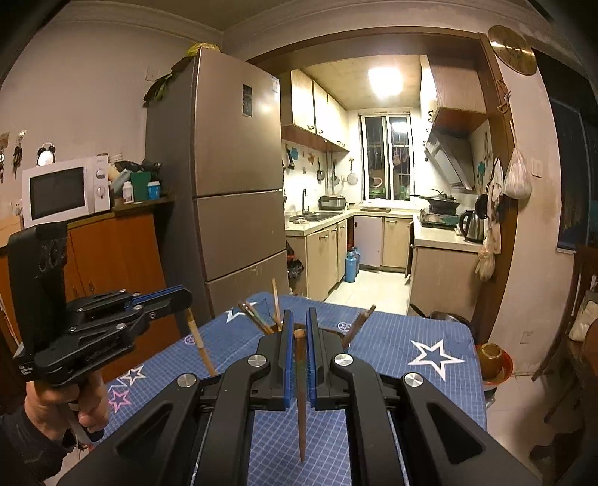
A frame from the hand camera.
> The surface at <419, 187> is less than 5 m from camera, true?
yes
> depth of the surface at <464, 220>
Use m. Tell me briefly.
Looks like 1.28 m.
> For the log: distance between the surface at <275, 127> and the surface at <464, 220>? Use m. Tell me briefly.
approx 1.37 m
> Along the viewing direction, how far away is the surface at <275, 127>? Use m. Tell me briefly.
About 1.11 m from the camera.
> between the surface at <398, 174> and the surface at <436, 175> which is further from camera
Tell me briefly.
The surface at <398, 174> is further away.
